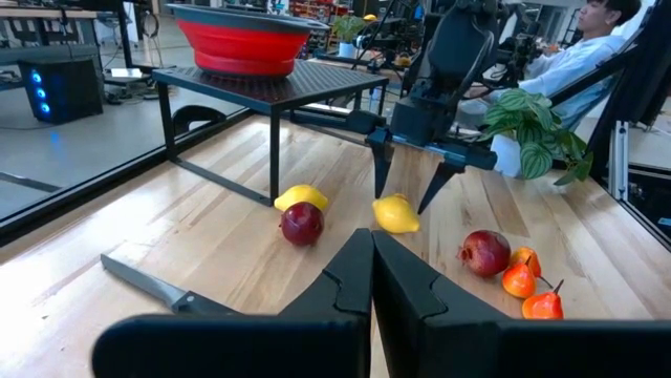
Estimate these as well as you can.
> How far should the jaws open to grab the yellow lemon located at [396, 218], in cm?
4.3
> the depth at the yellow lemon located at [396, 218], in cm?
41.2
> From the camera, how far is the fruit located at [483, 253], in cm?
35.5
